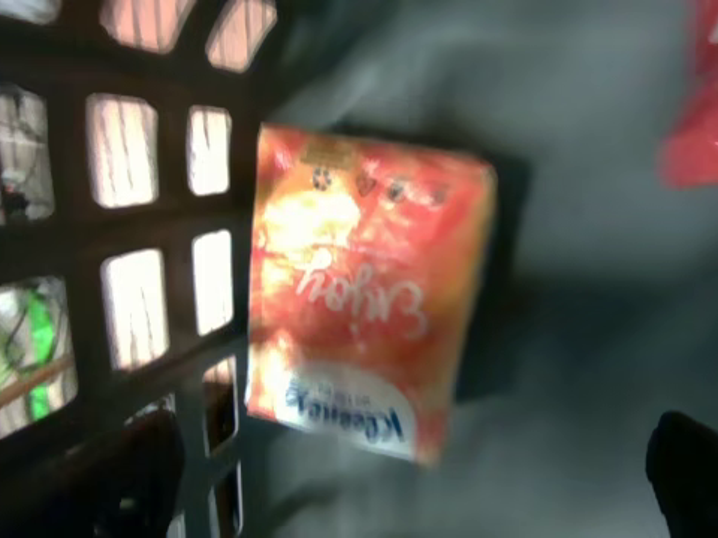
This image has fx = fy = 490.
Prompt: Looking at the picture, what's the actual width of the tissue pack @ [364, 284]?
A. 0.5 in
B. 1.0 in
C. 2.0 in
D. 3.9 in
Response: C

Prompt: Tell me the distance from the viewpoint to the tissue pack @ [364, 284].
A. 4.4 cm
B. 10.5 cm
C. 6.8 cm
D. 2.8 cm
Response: B

